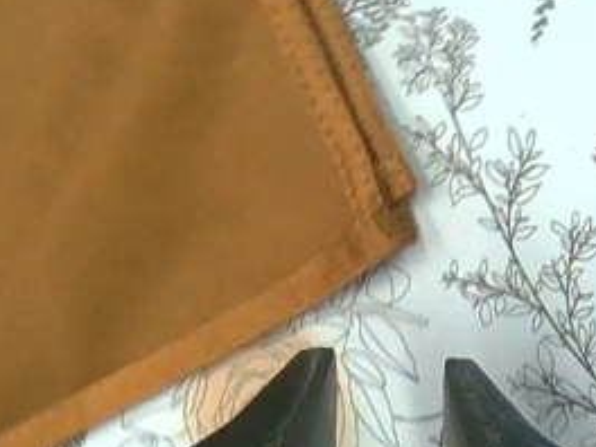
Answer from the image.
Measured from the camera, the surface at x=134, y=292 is 8 inches away.
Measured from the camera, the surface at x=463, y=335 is 7 inches away.
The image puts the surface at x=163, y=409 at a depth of 8 inches.
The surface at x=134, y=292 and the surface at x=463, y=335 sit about 3 inches from each other.
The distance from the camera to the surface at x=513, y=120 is 7 inches.
